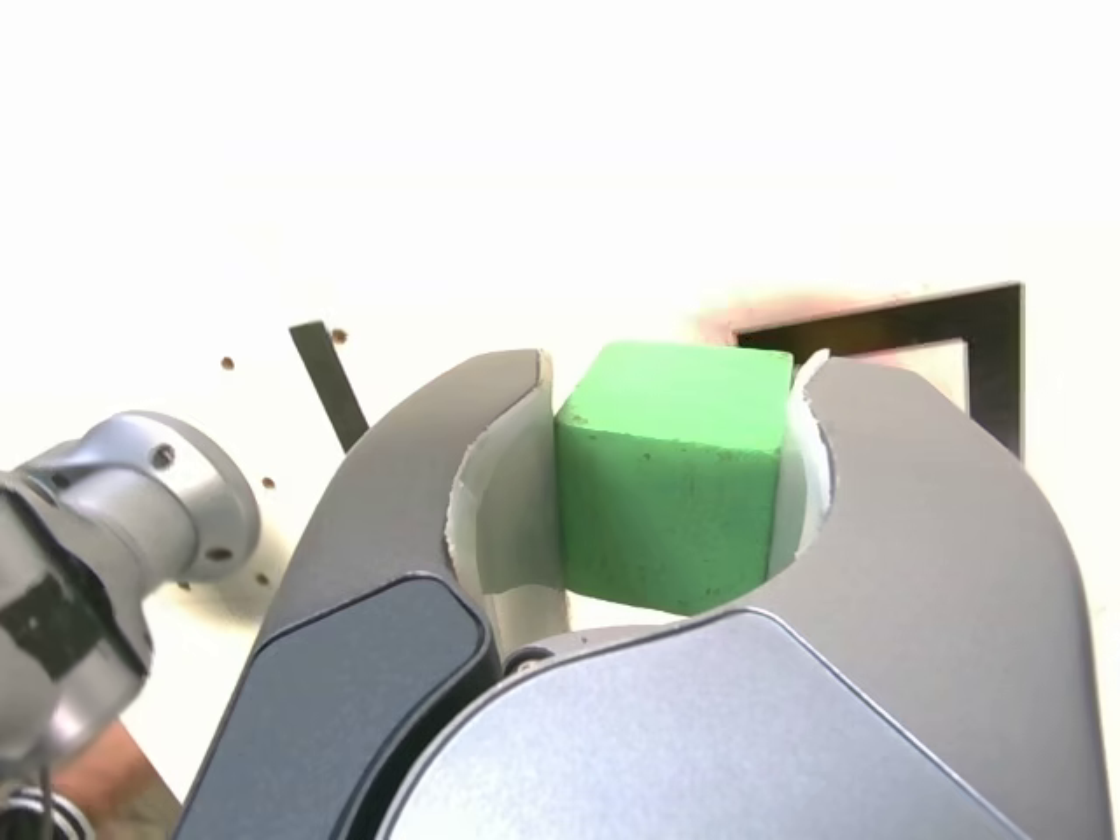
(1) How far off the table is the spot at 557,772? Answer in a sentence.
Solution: Its height is 0.226 metres.
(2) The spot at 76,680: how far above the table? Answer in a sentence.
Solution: It's 0.107 metres up.
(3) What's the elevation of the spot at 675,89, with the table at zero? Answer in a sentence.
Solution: Its height is 0.000 metres.
